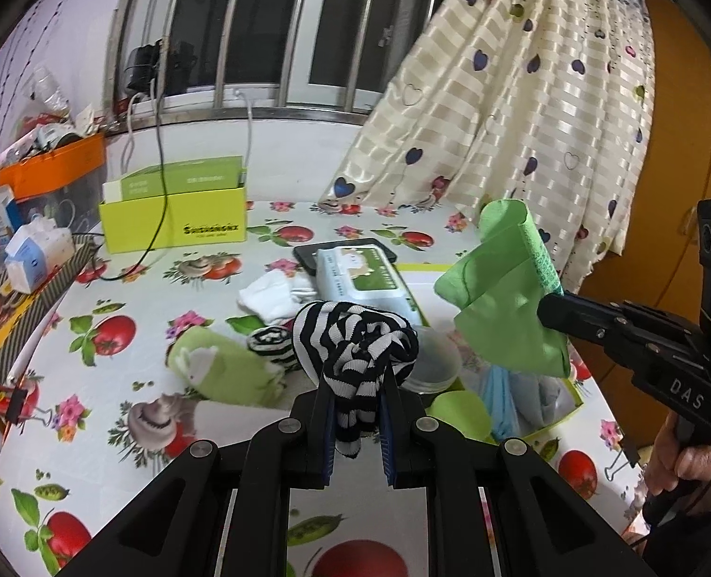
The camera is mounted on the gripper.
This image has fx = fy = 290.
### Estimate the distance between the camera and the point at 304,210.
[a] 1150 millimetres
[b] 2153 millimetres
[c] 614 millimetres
[c]

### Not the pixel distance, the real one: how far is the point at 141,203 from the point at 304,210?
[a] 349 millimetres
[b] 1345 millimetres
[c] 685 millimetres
[a]

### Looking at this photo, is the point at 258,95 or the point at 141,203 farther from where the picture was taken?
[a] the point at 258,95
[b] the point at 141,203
[a]

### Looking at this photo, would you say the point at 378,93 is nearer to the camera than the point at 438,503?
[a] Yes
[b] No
[b]

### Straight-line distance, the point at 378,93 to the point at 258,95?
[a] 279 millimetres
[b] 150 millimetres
[a]

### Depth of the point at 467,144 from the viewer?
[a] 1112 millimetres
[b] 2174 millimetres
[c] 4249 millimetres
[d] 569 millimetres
[d]

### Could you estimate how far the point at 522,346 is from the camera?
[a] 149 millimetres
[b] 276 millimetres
[a]

